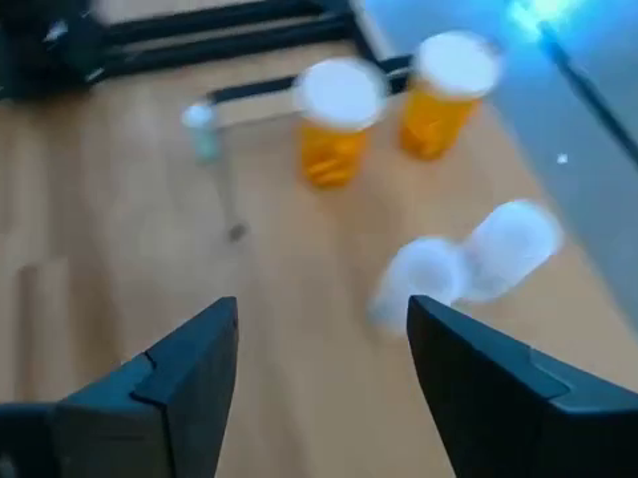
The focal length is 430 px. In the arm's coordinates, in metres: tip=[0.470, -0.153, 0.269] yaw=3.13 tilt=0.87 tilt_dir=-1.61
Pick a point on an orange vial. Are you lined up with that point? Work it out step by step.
Orange vial: pixel (456, 71)
Where the gripper would land if lowered straight down: (305, 398)
Gap right in the picture ≈ 0.079 m
Gap up in the picture ≈ 0.156 m
Picture right, in the arm's axes = (cos(yaw), sin(yaw)) = (cos(3.13), sin(3.13)) = (-1.000, 0.012)
Picture up, in the arm's axes = (-sin(yaw), cos(yaw)) = (-0.012, -1.000)
Move = gap right × picture right + gap up × picture up = 0.079 × (-1.000, 0.012) + 0.156 × (-0.012, -1.000) = (-0.081, -0.155) m
Target = tip + move = (0.470, -0.153) + (-0.081, -0.155) = (0.389, -0.308) m
Distance to move = √((-0.081)² + (-0.155)²) = 0.175 m
Lined up (within 0.02 m)? 0.175 ≥ 0.02, so no
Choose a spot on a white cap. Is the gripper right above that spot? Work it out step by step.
White cap: pixel (340, 86)
Where the gripper would land if lowered straight down: (305, 398)
Gap right in the picture ≈ 0.016 m
Gap up in the picture ≈ 0.141 m
Picture right, in the arm's axes = (cos(yaw), sin(yaw)) = (cos(3.13), sin(3.13)) = (-1.000, 0.012)
Picture up, in the arm's axes = (-sin(yaw), cos(yaw)) = (-0.012, -1.000)
Move = gap right × picture right + gap up × picture up = 0.016 × (-1.000, 0.012) + 0.141 × (-0.012, -1.000) = (-0.018, -0.141) m
Target = tip + move = (0.470, -0.153) + (-0.018, -0.141) = (0.452, -0.294) m
Distance to move = √((-0.018)² + (-0.141)²) = 0.142 m
Lined up (within 0.02 m)? 0.142 ≥ 0.02, so no
